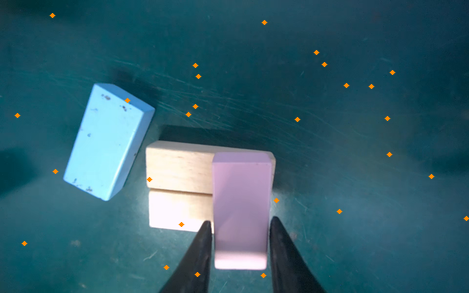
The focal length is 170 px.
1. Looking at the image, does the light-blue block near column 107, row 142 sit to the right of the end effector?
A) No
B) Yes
A
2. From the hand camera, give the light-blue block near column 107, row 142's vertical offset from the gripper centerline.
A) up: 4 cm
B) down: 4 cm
A
